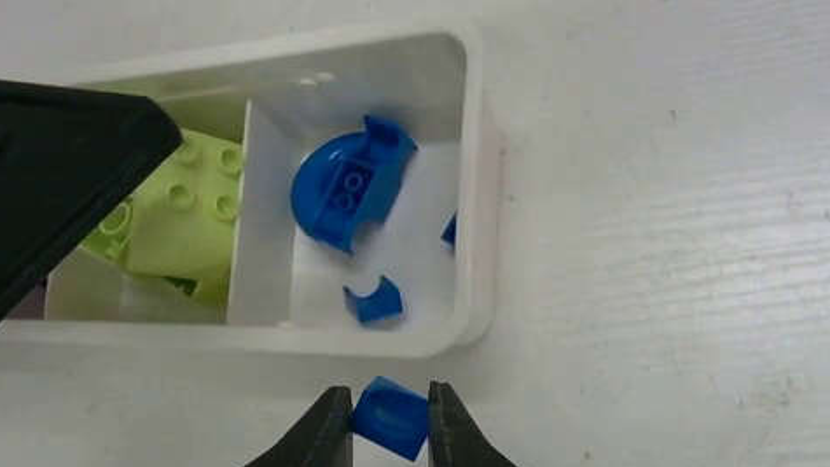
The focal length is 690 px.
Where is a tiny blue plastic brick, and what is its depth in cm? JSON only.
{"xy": [390, 415], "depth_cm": 14.7}
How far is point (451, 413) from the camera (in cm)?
12.3
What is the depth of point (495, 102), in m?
0.25
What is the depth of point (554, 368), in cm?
23.4
